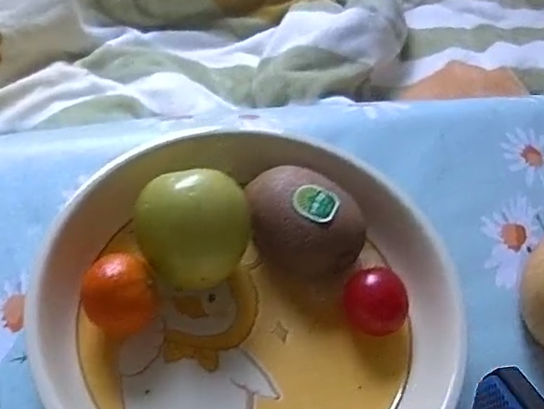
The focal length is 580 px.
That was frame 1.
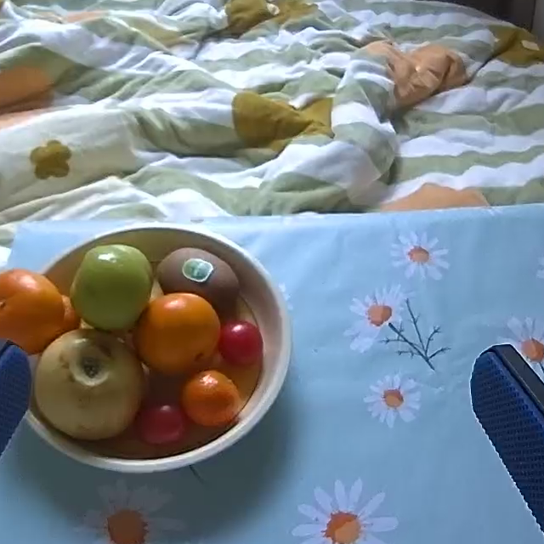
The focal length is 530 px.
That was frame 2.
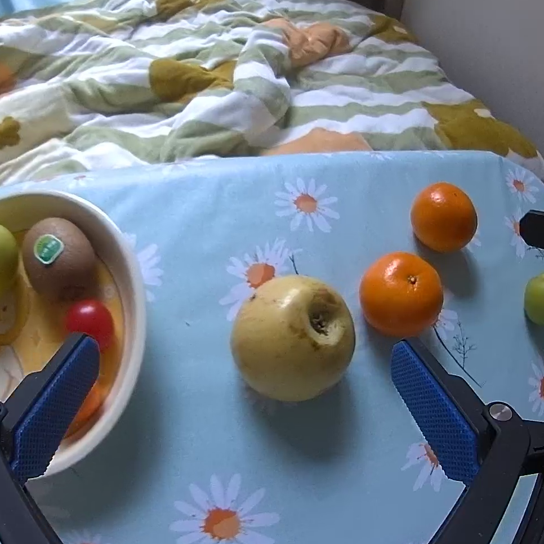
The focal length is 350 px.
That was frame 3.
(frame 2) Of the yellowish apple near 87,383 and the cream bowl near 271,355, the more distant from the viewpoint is the cream bowl.
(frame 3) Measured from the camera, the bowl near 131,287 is 197 millimetres away.
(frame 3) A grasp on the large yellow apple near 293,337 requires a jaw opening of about 66 millimetres.
